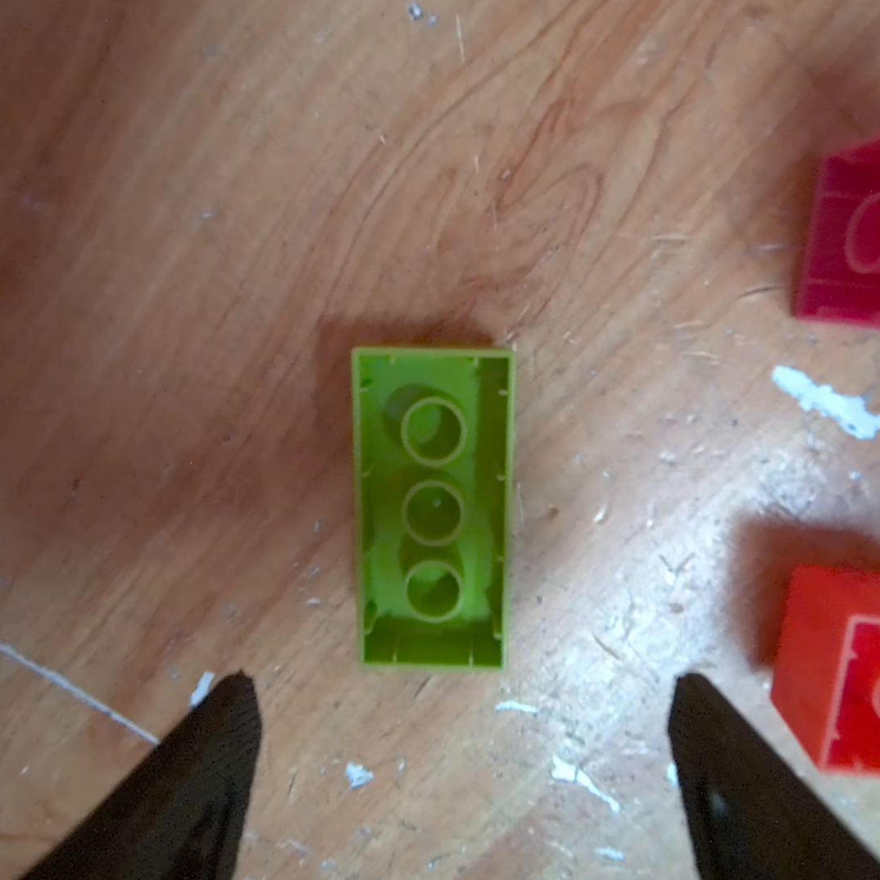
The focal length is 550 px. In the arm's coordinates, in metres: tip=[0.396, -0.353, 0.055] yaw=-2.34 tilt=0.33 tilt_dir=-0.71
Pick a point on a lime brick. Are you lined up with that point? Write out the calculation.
Lime brick: pixel (433, 506)
Spot straight below the gripper: (463, 625)
Offset right in the picture ≈ -0.007 m
Offset up in the picture ≈ 0.026 m
Picture right, in the arm's axes = (cos(yaw), sin(yaw)) = (cos(-2.34), sin(-2.34)) = (-0.696, -0.718)
Picture up, in the arm's axes = (-sin(yaw), cos(yaw)) = (0.718, -0.696)
Move = offset right × picture right + offset up × picture up = -0.007 × (-0.696, -0.718) + 0.026 × (0.718, -0.696) = (0.024, -0.013) m
Goal = tip + move = (0.396, -0.353) + (0.024, -0.013) = (0.420, -0.366) m
Distance to move = √(0.024² + (-0.013)²) = 0.027 m
Lined up (within 0.02 m)? 0.027 ≥ 0.02, so no
